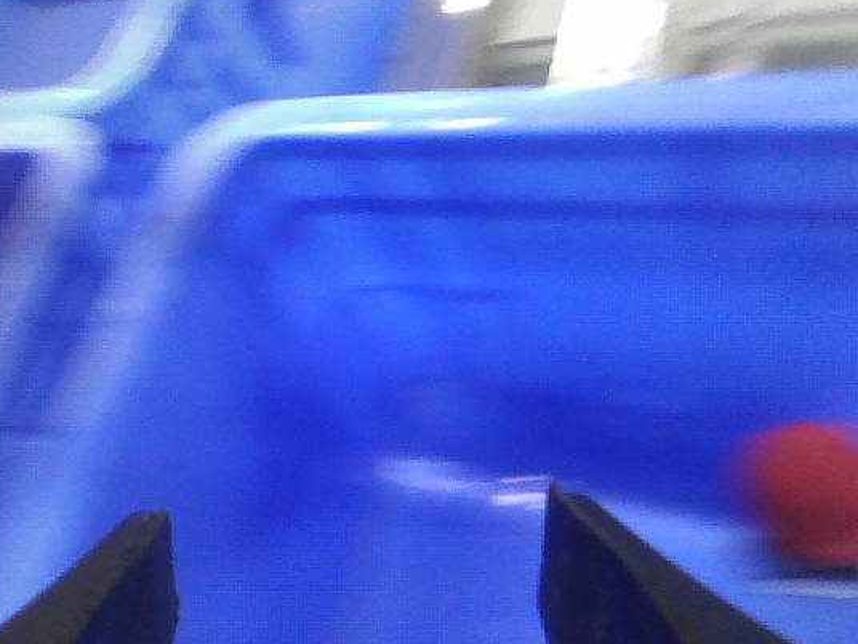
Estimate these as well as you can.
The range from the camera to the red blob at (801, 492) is 19.8 cm.
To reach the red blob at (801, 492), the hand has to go right.
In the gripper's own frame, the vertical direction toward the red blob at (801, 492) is down.
